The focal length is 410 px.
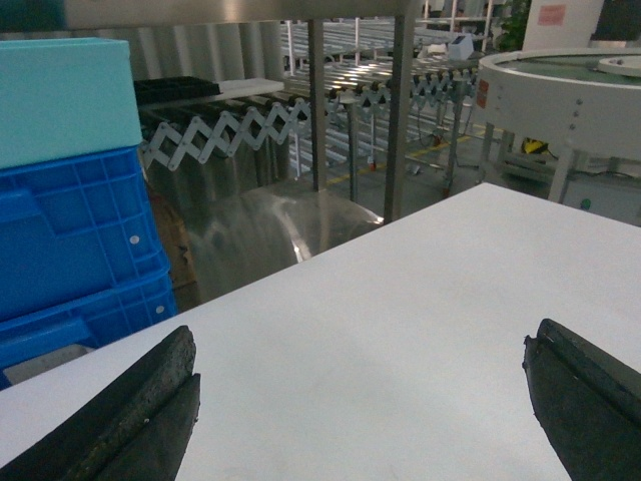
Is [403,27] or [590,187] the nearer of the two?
[403,27]

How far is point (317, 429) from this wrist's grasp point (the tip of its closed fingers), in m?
0.311

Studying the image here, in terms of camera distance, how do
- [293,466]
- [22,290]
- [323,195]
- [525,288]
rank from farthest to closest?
[323,195] → [525,288] → [22,290] → [293,466]

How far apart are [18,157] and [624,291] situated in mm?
723

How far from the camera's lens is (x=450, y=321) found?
1.639 ft

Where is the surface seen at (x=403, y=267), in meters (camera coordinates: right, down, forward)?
(0.111, 0.028, 0.607)

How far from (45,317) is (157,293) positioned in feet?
0.400

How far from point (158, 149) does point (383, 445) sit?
1.196m

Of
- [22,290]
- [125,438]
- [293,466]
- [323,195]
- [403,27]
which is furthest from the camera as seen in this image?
[323,195]

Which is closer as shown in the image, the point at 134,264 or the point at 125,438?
the point at 125,438

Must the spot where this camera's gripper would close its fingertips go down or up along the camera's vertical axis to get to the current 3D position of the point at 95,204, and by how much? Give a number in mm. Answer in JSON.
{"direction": "up", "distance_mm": 70}

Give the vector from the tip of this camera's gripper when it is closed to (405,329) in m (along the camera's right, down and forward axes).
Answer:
(0.083, 0.075, 0.389)

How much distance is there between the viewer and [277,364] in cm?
44.6

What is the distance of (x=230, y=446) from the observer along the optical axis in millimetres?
362

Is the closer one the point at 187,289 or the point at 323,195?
the point at 187,289

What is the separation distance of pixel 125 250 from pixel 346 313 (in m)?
0.280

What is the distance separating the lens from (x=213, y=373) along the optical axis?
437mm

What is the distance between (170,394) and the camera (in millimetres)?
89

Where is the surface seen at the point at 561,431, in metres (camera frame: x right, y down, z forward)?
(0.051, 0.041, 0.089)

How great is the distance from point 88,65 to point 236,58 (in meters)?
1.730

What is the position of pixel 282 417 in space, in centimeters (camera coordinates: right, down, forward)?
(-4.4, 16.2, 38.7)

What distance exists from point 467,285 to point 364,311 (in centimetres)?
15.5

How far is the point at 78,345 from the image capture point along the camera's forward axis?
1.630 ft

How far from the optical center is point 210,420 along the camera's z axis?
38.7cm

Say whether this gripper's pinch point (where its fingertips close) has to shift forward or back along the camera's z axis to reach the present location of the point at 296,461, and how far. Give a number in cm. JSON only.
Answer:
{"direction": "forward", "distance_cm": 24.7}

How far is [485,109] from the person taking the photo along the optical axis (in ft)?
6.007

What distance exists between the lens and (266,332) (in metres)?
0.489
